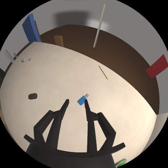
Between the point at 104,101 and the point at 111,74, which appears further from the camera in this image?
the point at 111,74

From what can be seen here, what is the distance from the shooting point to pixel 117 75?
19.7 cm

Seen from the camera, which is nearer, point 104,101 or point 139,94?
point 104,101

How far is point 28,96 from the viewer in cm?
12.5

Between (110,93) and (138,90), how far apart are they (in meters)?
1.55

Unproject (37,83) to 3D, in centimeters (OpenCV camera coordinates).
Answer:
(-16.7, -0.2, 15.3)

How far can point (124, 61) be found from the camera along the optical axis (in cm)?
125.0

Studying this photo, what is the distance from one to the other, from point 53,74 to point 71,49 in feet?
4.35

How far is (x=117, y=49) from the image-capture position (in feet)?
4.80

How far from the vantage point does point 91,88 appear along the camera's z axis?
0.545ft

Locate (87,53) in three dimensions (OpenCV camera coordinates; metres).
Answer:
(0.087, -0.709, 1.156)

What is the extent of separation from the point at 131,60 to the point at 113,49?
769mm

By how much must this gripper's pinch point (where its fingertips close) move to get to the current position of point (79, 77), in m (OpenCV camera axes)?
(0.003, -0.061, 0.052)

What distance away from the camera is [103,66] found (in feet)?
0.67

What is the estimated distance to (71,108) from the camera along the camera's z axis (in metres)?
0.14

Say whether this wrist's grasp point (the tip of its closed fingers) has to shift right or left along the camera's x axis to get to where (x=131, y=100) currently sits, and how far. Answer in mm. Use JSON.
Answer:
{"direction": "right", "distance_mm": 205}

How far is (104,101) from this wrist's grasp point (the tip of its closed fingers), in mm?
84

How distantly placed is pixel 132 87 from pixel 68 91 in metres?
0.27

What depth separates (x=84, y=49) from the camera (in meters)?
1.21

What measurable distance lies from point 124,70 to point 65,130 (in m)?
1.52

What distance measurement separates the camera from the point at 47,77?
166 mm

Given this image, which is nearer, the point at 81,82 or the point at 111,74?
the point at 81,82

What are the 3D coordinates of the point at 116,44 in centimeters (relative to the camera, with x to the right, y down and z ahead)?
(141.5, -171.3, 168.5)

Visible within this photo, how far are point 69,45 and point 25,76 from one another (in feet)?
4.80
